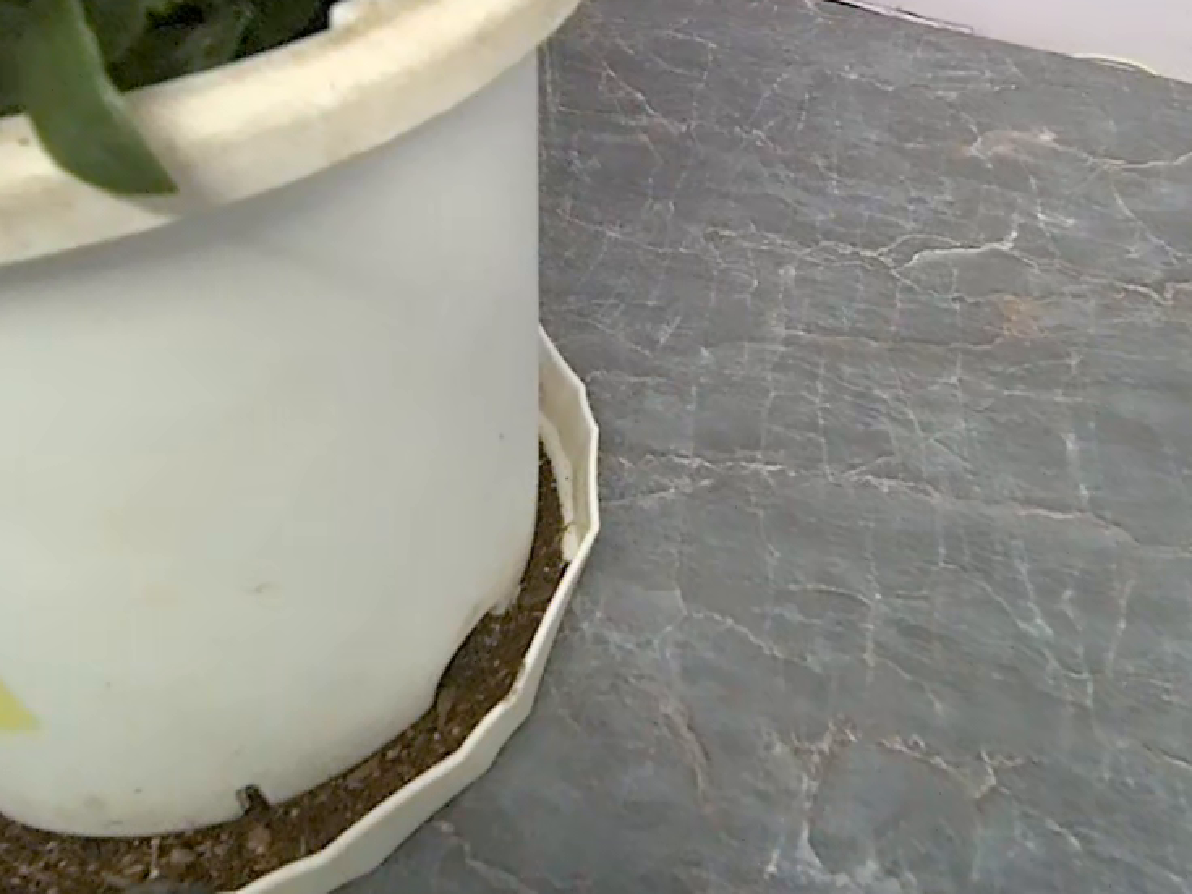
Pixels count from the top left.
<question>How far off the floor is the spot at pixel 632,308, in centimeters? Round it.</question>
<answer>0 centimeters</answer>
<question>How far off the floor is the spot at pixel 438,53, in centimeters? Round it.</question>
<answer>14 centimeters</answer>
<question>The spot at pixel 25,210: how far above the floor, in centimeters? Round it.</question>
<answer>14 centimeters</answer>
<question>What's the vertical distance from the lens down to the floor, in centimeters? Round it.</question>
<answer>20 centimeters</answer>
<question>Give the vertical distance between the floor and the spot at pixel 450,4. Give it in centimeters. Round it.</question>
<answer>14 centimeters</answer>
